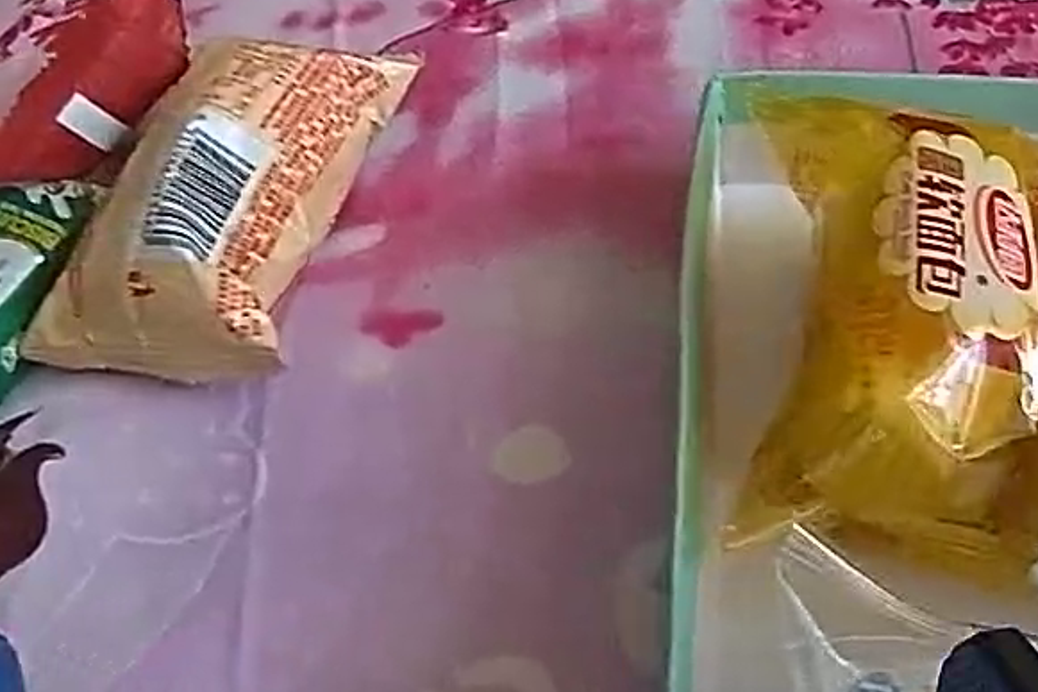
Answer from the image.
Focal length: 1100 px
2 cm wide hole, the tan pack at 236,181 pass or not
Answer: No
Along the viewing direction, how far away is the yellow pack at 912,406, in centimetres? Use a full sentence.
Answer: The z-distance from the camera to the yellow pack at 912,406 is 15.8 cm.
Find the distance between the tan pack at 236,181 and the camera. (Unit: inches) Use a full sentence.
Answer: Looking through the camera, the tan pack at 236,181 is about 9.2 in away.
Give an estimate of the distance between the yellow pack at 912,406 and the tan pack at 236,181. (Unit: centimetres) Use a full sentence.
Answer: The distance separating the yellow pack at 912,406 and the tan pack at 236,181 is roughly 14.7 cm.
